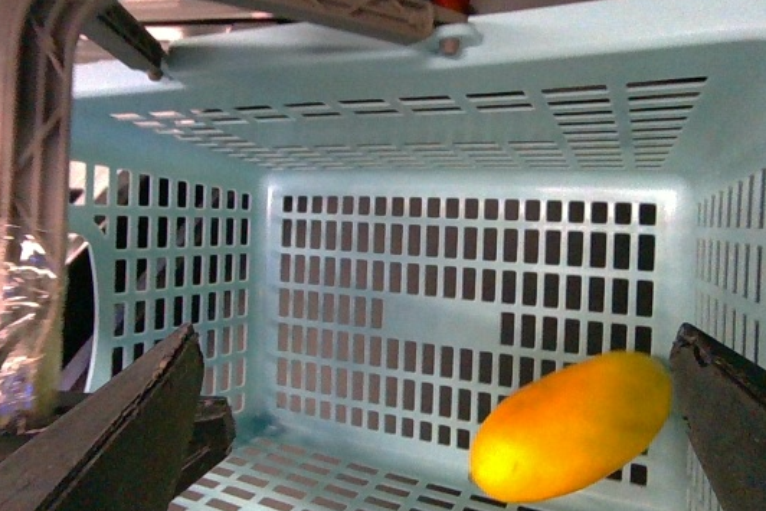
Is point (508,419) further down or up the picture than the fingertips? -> down
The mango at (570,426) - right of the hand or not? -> yes
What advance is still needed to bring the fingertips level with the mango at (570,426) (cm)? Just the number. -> 14.0
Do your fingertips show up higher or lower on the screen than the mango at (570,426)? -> higher
